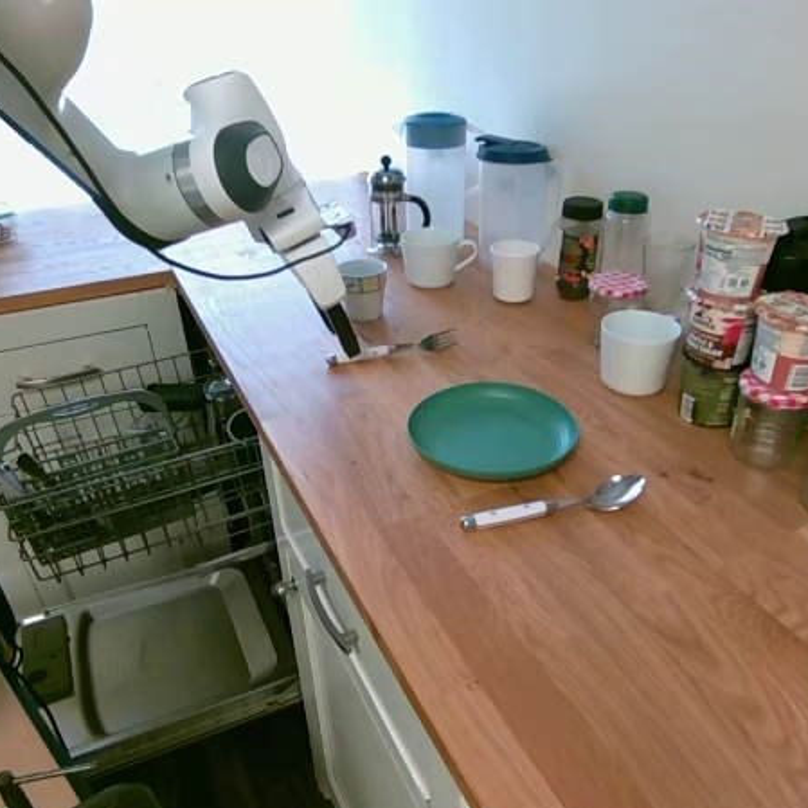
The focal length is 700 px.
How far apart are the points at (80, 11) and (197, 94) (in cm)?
20.3
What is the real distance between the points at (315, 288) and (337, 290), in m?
0.025
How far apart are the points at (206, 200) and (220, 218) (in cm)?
2.5
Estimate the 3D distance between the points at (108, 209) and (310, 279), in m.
0.212
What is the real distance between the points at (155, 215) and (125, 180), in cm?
4.3
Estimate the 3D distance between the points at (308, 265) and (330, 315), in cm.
8.8
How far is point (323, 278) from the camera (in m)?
0.793
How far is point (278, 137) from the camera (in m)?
0.771
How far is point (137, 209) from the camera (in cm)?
71.0
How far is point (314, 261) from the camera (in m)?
0.784
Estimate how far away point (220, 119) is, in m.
0.699
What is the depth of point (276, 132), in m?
0.770
